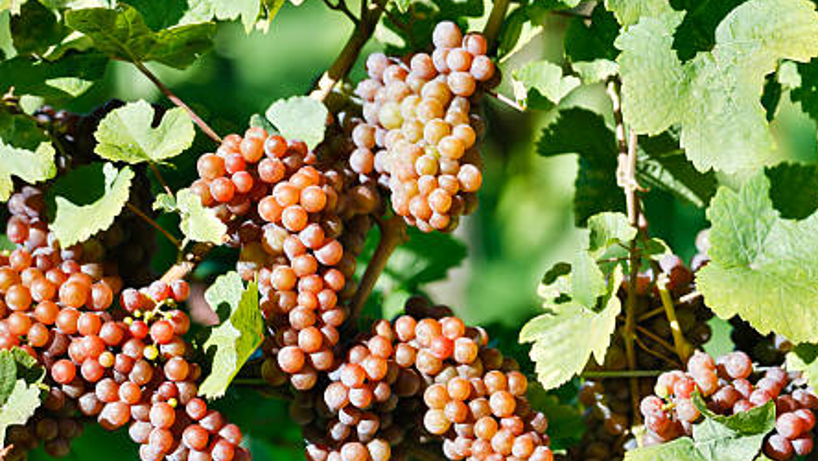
0.097 m: is the ripe grape bunch at 290,242 wider than that? Write 1 for yes and 0 for no.
0
Check the length of the ripe grape bunch at 290,242. Tell me briefly.
That's around 0.131 m.
